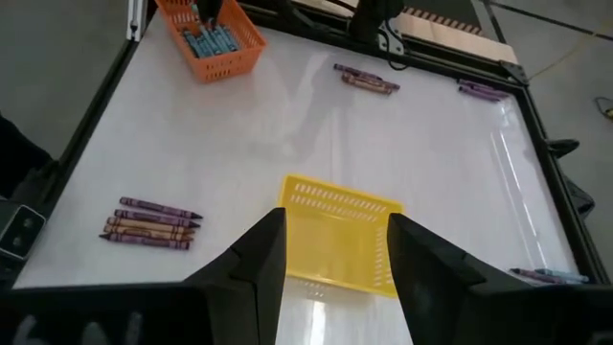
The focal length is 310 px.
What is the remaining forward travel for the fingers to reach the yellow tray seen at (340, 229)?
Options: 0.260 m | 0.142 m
0.260 m

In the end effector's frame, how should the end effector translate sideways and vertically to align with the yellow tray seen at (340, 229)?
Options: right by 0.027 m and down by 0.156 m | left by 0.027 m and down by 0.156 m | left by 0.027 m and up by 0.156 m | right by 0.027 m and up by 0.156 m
right by 0.027 m and down by 0.156 m

